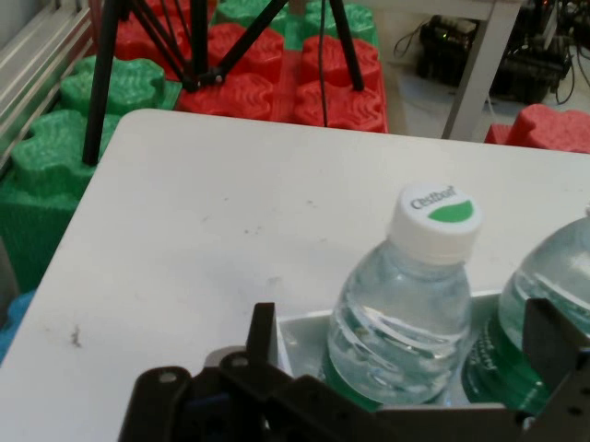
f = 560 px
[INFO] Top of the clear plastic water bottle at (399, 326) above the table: 0.190m.
